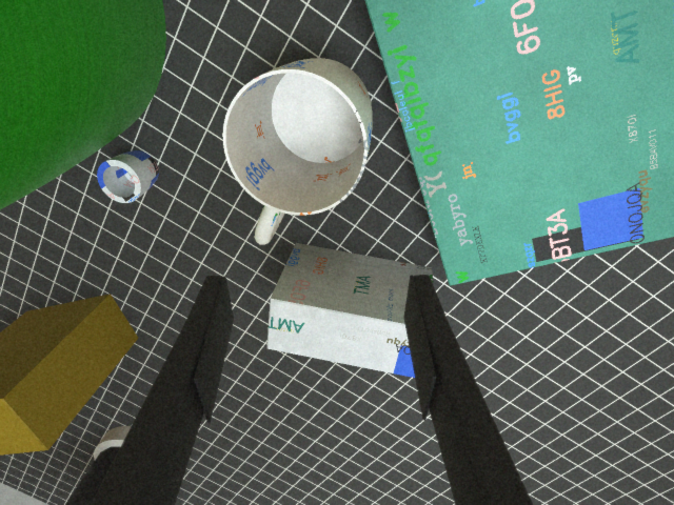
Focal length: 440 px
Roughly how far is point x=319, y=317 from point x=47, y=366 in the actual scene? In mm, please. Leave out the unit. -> 206
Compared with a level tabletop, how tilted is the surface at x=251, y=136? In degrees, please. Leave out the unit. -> 88
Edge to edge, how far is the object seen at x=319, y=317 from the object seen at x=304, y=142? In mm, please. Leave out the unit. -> 26
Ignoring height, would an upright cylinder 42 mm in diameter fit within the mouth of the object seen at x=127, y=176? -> no
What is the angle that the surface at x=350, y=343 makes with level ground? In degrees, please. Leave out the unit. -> 0
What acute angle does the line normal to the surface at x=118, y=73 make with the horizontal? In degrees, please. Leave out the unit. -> 4
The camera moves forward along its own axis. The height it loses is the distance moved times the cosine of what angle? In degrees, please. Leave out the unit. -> 30
